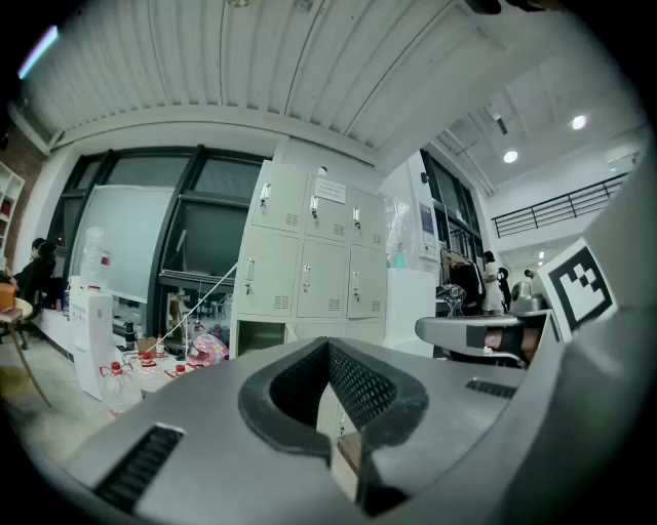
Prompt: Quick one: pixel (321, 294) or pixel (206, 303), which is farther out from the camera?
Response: pixel (206, 303)

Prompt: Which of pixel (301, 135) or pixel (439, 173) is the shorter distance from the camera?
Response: pixel (301, 135)

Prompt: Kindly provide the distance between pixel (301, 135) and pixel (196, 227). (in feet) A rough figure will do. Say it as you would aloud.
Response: five feet

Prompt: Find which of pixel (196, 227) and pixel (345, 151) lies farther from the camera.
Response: pixel (345, 151)

